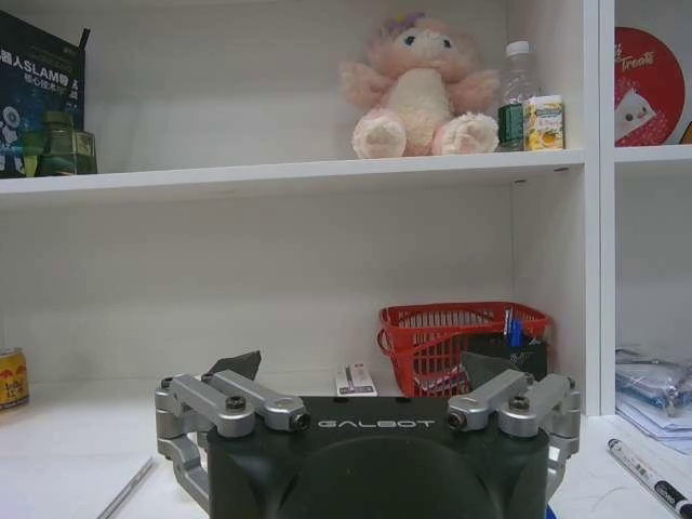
(1) How far would I have to move to get from pixel (531, 115) to the black pen at (648, 482) in a straight line?
Solution: roughly 44.4 cm
(2) Pixel (403, 231) and pixel (121, 207): distance?
Solution: roughly 51.7 cm
(3) What's the depth to the black pen at (648, 482)?
Solution: roughly 39.9 cm
(4) Where along the depth axis is pixel (383, 200), counting from the camera?
Solution: roughly 76.5 cm
(5) Distance, pixel (401, 381) to pixel (383, 200)?
Solution: roughly 31.8 cm
(6) What's the depth to pixel (415, 350)?
Solution: roughly 60.2 cm
